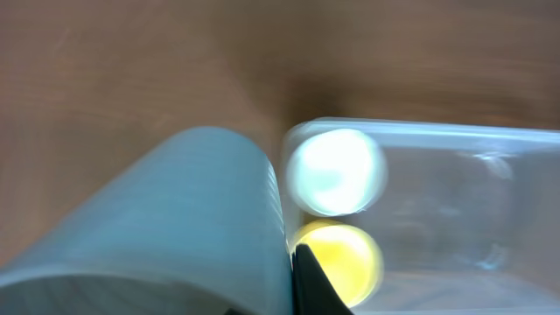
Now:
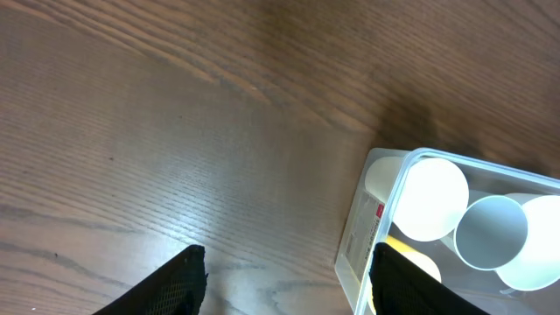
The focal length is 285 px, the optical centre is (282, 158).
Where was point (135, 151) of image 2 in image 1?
[78, 191]
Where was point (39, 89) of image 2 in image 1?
out of view
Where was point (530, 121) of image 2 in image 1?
[453, 71]
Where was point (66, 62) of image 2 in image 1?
[5, 128]
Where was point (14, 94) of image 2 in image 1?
out of view
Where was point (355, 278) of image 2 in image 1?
hidden
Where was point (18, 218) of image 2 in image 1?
out of view
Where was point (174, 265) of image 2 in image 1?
on the gripper
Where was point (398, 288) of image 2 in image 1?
on the gripper
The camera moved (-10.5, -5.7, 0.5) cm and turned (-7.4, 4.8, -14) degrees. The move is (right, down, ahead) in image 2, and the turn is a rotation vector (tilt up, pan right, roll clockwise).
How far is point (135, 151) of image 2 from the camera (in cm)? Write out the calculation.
In image 1: (78, 191)
Lens distortion: small
Corrected for the turn = (78, 191) rotated by (7.4, -4.8, 14) degrees = (41, 98)
Disparity in x = 41 − 135 = -94 px
Pixels from centre = 41 − 282 = -241 px
Depth = (focal length × move right − pixels from centre × move ahead) ÷ disparity = (285 × (-10.5) − (-241) × 0.5) ÷ (-94) = (-2992.5 − (-120.5)) ÷ (-94) = -2872 ÷ (-94) = 30.6 cm
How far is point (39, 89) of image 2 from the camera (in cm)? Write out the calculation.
In image 1: out of view, so can't triangulate
Estimated depth ≈ 27.7 cm
